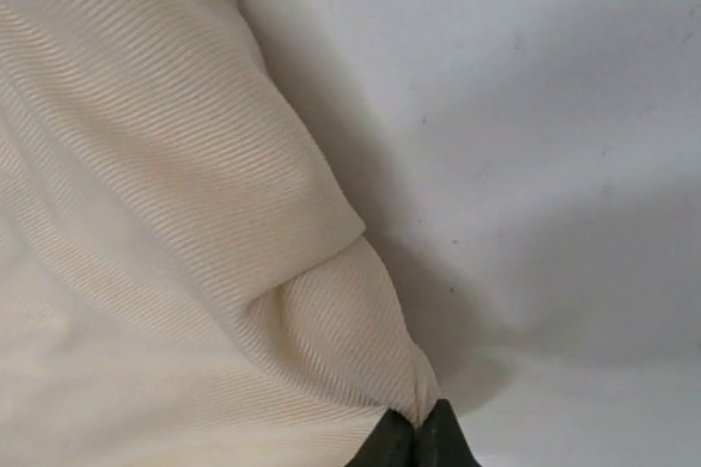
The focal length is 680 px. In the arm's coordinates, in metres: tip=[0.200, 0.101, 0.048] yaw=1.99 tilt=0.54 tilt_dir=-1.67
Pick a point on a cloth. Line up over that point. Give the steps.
Cloth: at (120, 254)
Going straight down, the gripper lands at: (471, 354)
Gap right in the picture ≈ -0.086 m
Gap up in the picture ≈ 0.020 m
Picture right, in the arm's axes = (cos(yaw), sin(yaw)) = (cos(1.99), sin(1.99)) = (-0.407, 0.913)
Picture up, in the arm's axes = (-sin(yaw), cos(yaw)) = (-0.913, -0.407)
Move = gap right × picture right + gap up × picture up = -0.086 × (-0.407, 0.913) + 0.020 × (-0.913, -0.407) = (0.017, -0.087) m
New position = tip + move = (0.200, 0.101) + (0.017, -0.087) = (0.217, 0.014) m
Distance to move = √(0.017² + (-0.087)²) = 0.089 m
Lined up before the move (within 0.02 m)? 0.089 ≥ 0.02, so no
